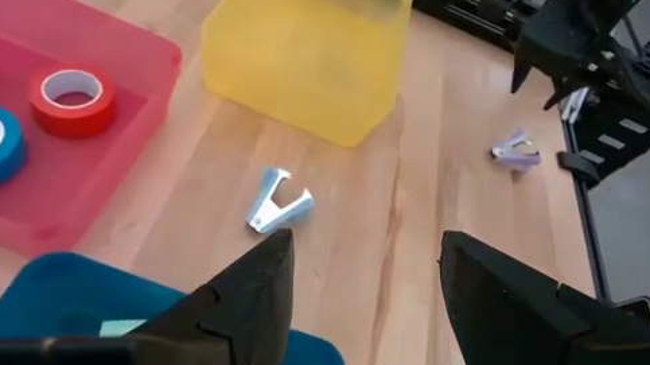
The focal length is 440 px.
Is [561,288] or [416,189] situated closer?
[561,288]

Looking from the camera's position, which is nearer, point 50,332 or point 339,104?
point 50,332

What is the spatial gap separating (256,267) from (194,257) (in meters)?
0.266

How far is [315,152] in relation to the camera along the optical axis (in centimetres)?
42.9

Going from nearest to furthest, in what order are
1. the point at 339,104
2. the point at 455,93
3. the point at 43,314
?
the point at 43,314, the point at 339,104, the point at 455,93

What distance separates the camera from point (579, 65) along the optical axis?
0.342 metres

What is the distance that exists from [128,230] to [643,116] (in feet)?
2.557

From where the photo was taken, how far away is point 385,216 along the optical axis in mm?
413

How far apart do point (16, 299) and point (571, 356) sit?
26.1 centimetres

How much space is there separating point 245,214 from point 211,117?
0.106 meters

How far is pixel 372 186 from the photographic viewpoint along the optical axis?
1.404 ft

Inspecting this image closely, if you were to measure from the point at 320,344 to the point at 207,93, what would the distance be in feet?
0.889

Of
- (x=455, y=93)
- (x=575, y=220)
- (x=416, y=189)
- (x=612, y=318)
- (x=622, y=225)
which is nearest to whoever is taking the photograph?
(x=612, y=318)

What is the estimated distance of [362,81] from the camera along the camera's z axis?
1.665ft

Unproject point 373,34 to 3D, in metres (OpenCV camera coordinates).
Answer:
(0.063, -0.195, 0.566)

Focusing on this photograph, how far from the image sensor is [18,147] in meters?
0.308

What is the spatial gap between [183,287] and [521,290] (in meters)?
0.286

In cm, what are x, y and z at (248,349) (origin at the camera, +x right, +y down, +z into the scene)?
(-1.2, 2.5, 6.7)

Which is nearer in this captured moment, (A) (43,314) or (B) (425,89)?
(A) (43,314)

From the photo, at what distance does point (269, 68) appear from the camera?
0.383 meters

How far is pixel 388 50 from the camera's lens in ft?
1.660

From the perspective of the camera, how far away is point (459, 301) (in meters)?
0.093

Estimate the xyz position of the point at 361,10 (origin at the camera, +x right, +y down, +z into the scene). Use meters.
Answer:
(0.048, -0.229, 0.569)
